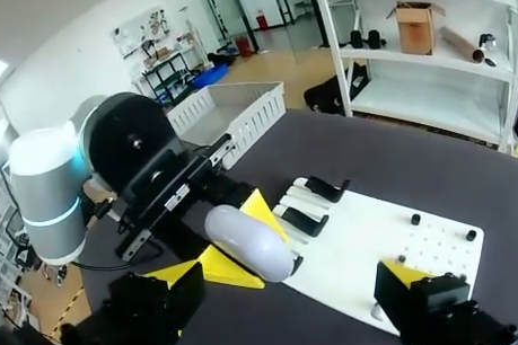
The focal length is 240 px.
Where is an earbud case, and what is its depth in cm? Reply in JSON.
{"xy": [248, 241], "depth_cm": 11.1}
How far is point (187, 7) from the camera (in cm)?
343.1
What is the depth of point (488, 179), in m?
0.284
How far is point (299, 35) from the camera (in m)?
3.095
